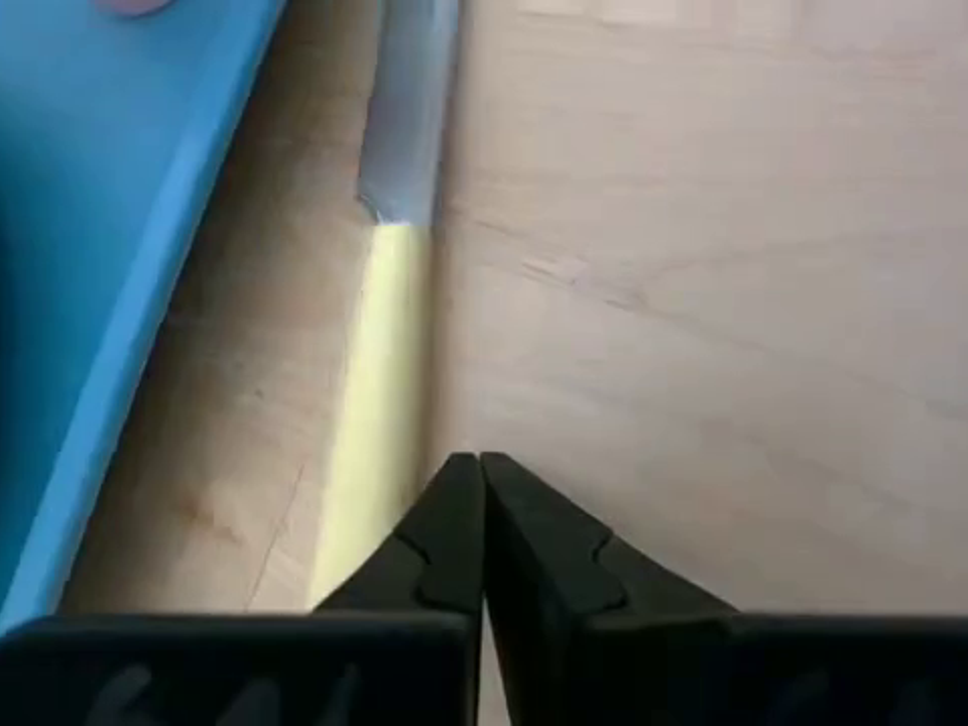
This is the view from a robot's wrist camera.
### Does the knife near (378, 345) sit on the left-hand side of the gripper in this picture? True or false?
True.

